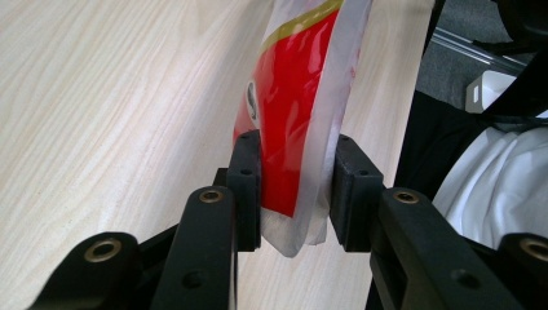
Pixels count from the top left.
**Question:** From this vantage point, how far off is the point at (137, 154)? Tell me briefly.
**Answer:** 253 mm or so.

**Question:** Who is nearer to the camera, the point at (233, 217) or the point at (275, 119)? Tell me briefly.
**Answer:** Should be the point at (233, 217).

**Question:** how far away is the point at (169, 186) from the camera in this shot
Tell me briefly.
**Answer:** Maybe 247 mm.

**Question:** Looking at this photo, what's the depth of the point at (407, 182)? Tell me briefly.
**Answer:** 361 mm.

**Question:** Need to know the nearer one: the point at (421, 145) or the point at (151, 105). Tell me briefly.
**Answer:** I'd say the point at (151, 105).

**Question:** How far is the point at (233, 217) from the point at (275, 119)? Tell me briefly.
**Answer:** It comes to 38 mm.

